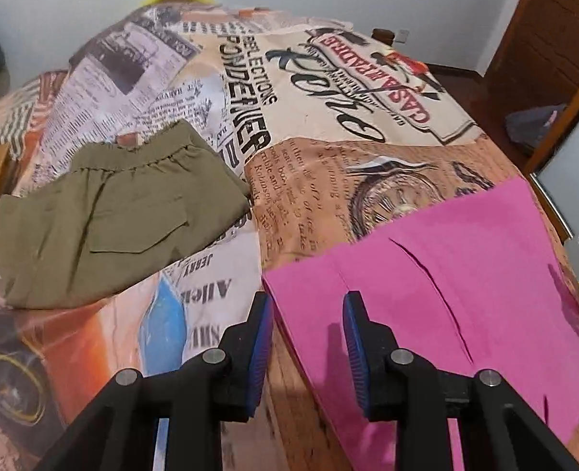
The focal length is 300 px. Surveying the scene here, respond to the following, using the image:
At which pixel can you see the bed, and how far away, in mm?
(308,75), 414 mm

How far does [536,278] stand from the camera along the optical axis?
0.726 feet

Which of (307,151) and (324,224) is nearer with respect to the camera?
(324,224)

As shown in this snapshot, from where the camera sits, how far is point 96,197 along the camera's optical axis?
0.930 feet

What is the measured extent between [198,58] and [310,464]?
1.710 feet

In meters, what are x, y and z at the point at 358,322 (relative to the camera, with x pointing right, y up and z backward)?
(0.024, -0.031, -0.098)

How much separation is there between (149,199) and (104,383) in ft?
0.660

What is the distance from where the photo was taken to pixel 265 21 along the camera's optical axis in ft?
1.562

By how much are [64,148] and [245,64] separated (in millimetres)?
320

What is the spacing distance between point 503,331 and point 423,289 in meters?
0.084

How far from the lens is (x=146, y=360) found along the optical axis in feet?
0.636

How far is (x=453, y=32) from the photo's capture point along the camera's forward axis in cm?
139.6

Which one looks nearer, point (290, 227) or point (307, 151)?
point (290, 227)

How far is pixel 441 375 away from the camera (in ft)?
0.226

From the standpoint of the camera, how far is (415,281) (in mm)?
191

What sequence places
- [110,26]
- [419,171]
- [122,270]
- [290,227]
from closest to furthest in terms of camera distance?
[290,227], [122,270], [419,171], [110,26]

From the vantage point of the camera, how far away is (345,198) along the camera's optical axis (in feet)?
0.861

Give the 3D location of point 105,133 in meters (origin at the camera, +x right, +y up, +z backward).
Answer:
(-0.279, 0.148, -0.362)
